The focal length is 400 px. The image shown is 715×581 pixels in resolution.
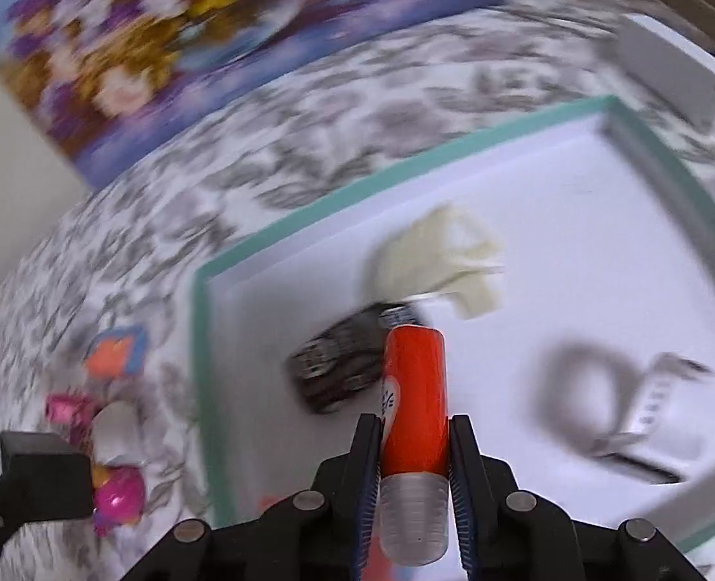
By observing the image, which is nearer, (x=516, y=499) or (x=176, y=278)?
(x=516, y=499)

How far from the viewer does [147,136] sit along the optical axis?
430mm

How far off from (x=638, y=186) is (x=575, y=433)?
0.485ft

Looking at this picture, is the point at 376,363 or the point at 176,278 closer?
the point at 376,363

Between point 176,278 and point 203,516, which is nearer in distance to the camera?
point 203,516

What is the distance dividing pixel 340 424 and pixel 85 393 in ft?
0.89

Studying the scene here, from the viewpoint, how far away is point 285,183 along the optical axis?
29.4 cm

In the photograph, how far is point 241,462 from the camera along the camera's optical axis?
0.20 metres

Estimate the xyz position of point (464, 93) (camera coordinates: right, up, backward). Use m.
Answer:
(0.077, 0.152, -0.269)

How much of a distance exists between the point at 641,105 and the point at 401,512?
0.973ft

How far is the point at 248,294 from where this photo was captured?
0.25 m

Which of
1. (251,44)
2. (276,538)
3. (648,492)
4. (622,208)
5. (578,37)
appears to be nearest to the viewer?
(276,538)

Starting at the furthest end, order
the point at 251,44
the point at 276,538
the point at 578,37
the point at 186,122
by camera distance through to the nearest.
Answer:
the point at 186,122, the point at 251,44, the point at 578,37, the point at 276,538

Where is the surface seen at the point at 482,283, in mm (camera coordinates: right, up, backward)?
(56, 3, -173)

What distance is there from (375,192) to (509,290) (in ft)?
0.31

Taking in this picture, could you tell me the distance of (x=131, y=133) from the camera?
0.42 m

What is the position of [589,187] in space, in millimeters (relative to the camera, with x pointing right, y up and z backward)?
(131, 63, -195)

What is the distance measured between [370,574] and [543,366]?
117mm

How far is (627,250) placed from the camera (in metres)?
0.17

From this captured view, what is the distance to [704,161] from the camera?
0.17 m

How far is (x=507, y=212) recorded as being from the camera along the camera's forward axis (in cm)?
20.8

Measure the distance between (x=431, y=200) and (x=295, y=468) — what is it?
0.558 ft

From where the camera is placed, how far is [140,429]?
9.84 inches
